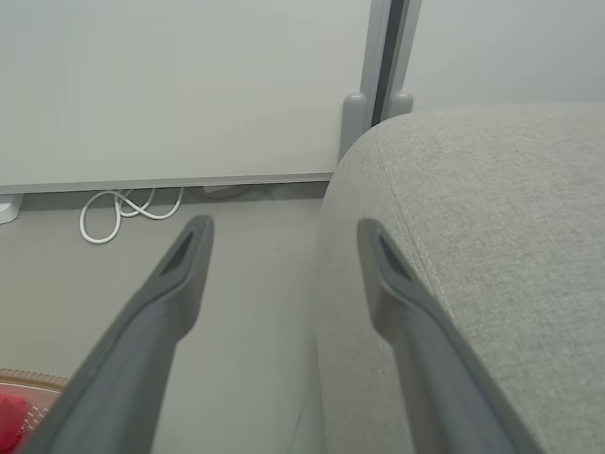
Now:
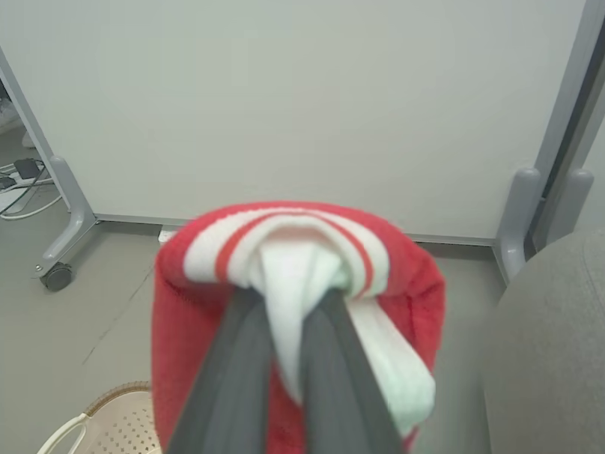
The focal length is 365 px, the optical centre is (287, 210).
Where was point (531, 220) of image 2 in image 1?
hidden
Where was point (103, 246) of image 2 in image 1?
out of view
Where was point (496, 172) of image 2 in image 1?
[327, 100]
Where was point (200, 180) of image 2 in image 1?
out of view
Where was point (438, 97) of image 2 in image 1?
[256, 14]
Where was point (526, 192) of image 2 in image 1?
[356, 118]
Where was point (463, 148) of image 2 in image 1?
[291, 74]
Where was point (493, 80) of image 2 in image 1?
out of view
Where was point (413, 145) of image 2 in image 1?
[240, 73]
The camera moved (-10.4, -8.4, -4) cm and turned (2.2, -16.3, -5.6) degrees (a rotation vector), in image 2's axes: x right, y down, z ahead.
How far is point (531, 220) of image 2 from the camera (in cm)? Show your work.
Same point in image 1: hidden, so can't triangulate
Estimated depth ≈ 67.5 cm
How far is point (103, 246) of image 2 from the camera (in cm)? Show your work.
Same point in image 1: out of view, so can't triangulate
Estimated depth ≈ 92.6 cm
